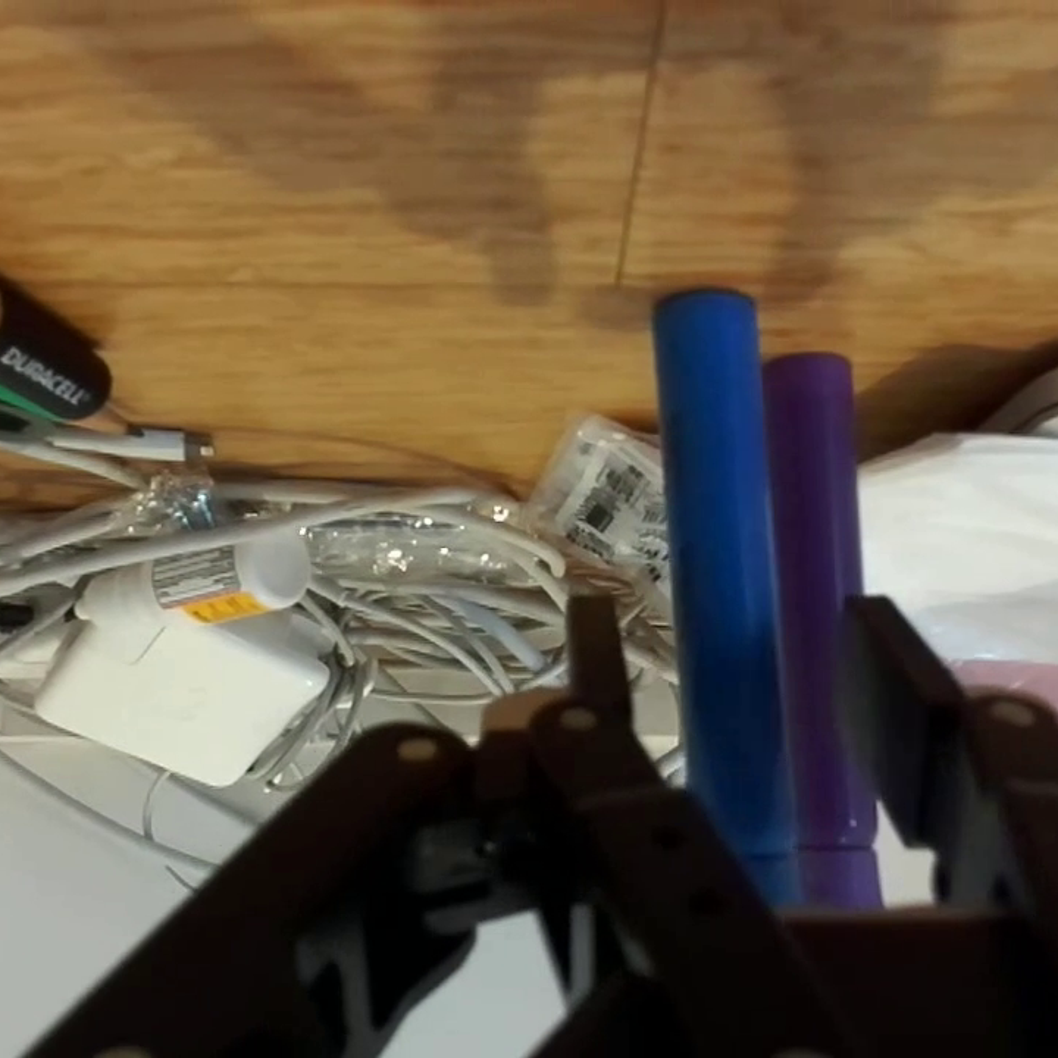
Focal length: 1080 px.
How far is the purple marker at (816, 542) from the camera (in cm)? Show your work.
Actual size ≈ 9.1 cm
Edge pixels: (806, 354), (835, 851)
Size in pixels = √((835 - 806)² + (851 - 354)²) = 498 px
Depth = focal length · actual size / size in pixels = 1080 · 9.1 / 498 = 19.7 cm
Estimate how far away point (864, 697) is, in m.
0.16
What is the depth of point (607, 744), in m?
0.12
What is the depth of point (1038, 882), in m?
0.09
